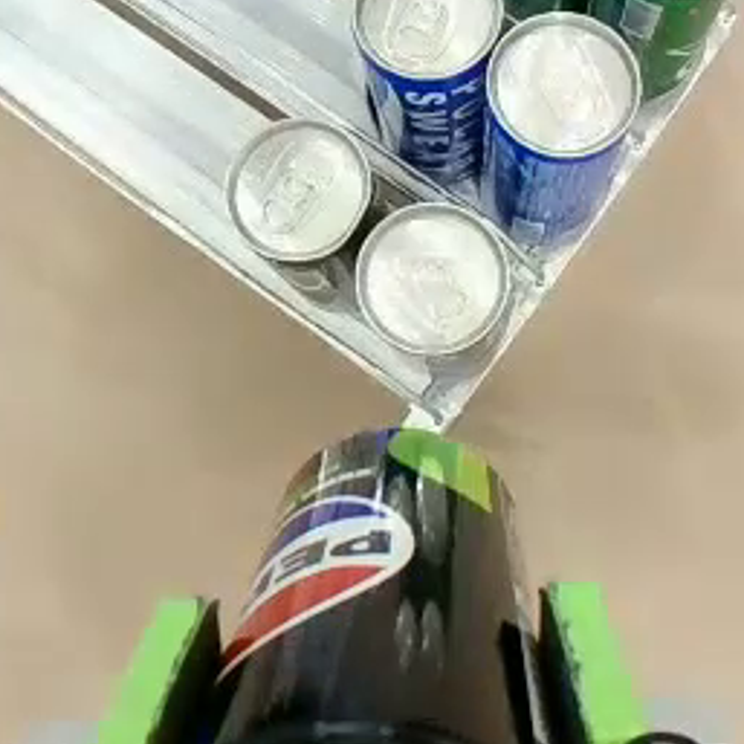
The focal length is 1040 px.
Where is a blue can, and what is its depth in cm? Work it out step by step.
Pixel: (429, 13)
Edges: (362, 53), (485, 71)
Span in pixels = sqrt((485 - 362)^2 + (71 - 53)^2) = 124 px
Real span ≈ 4.2 cm
Depth = focal length * real span / span in pixels = 1040 * 4.2 / 124 = 35.2 cm
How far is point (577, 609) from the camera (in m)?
0.14
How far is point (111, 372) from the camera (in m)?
0.48
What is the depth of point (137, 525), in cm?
46.8
